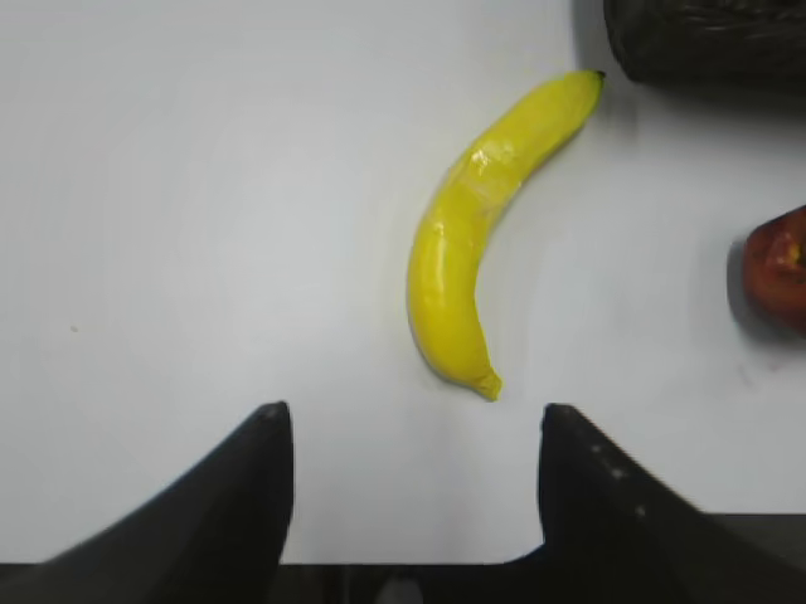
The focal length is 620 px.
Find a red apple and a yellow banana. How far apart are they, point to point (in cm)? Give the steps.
Red apple: at (775, 267), depth ≈ 30.1 cm
Yellow banana: at (485, 227), depth ≈ 29.3 cm
Offset across the image ≈ 14.1 cm
Depth offset = 30.1 − 29.3 = 0.8 cm
Distance = √(offset across the image² + depth offset²) = √(14.1² + 0.8²) = 14.1 cm
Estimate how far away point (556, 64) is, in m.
0.344
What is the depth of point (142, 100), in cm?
31.8
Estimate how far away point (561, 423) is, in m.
0.108
